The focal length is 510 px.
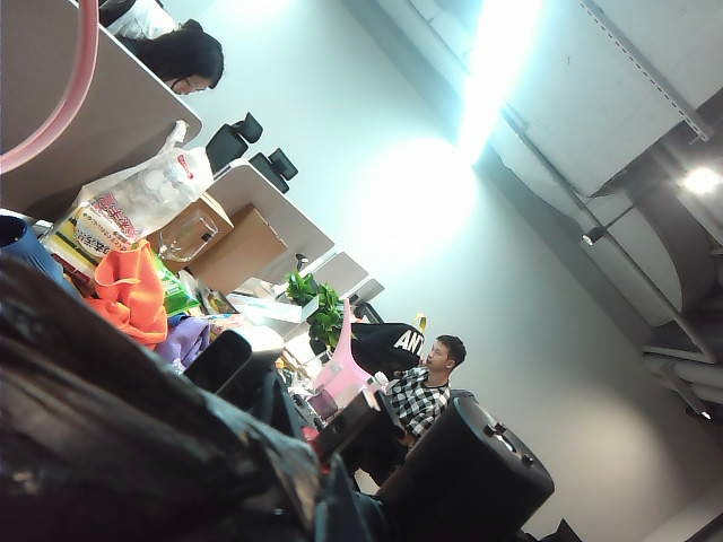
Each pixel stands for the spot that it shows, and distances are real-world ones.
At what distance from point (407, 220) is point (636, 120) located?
2.175 m

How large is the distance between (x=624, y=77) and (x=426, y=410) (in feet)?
6.936

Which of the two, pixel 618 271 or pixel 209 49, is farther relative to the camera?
pixel 618 271

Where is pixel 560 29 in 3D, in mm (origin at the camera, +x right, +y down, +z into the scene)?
(1074, -1374, 2920)

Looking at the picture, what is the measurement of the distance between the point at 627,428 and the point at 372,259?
2705mm

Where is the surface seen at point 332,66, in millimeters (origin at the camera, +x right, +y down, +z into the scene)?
(-362, -1945, 4845)

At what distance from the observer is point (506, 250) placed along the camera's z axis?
4.718m

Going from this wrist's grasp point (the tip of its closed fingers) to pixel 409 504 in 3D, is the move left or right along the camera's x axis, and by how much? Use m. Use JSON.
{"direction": "right", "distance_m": 0.028}

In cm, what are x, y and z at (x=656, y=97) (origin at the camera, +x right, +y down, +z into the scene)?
(148.6, -90.9, 268.1)

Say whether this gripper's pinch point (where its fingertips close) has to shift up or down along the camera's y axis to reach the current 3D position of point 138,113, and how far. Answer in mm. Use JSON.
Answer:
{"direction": "up", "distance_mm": 296}

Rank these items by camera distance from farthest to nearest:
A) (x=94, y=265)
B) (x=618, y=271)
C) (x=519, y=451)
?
(x=618, y=271) > (x=94, y=265) > (x=519, y=451)

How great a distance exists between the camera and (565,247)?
15.554ft

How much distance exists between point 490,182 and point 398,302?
1422 mm

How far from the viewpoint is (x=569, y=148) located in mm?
3643

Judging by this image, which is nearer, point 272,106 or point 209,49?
point 209,49

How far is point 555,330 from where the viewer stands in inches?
183.18

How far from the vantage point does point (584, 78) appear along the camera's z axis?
3.028 m

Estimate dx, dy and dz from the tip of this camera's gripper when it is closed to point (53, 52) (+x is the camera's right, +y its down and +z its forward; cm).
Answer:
(-39.3, -31.7, 55.6)

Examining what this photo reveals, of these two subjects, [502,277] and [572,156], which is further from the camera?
[502,277]

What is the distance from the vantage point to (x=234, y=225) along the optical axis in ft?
4.491

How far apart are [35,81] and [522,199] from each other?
178.43 inches

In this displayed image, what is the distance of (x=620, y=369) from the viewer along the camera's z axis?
182.09 inches

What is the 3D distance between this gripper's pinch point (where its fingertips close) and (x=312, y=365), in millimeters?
1418

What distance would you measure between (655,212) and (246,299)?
318.8cm

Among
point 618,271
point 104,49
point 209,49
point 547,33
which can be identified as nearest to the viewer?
point 104,49

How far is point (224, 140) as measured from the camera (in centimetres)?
346.3

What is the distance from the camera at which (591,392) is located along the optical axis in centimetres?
458.2
